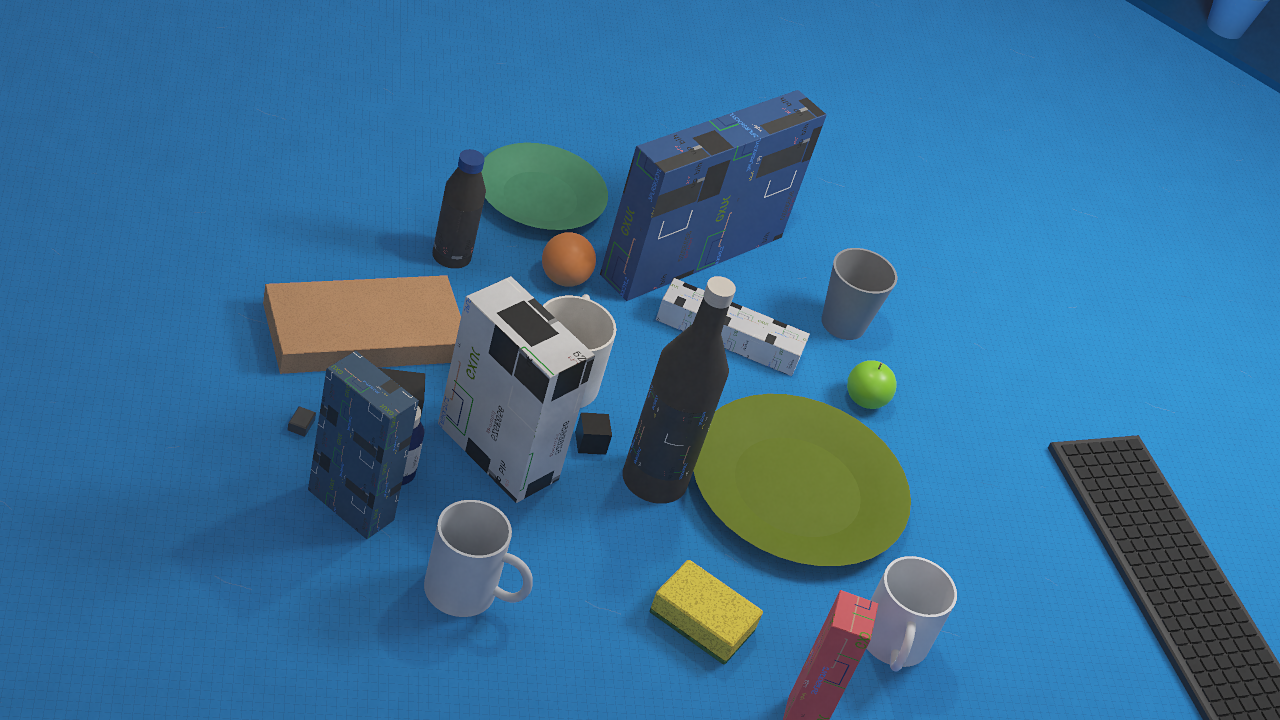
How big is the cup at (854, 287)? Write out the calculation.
Actual size ≈ 11.4 cm
Opposite edges: (827, 329), (876, 253)
Size in pixels = sqrt((876 - 827)^2 + (329 - 253)^2) = 90 px
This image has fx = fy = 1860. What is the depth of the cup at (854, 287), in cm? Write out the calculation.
Distance = focal length * actual size / size in pixels = 1860 * 11.4 / 90 = 235.6 cm
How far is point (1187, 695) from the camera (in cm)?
206.0
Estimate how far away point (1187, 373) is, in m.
2.46
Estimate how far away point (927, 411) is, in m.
2.29
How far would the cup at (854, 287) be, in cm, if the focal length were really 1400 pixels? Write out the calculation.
Distance = focal length * actual size / size in pixels = 1400 * 11.4 / 90 = 177.3 cm
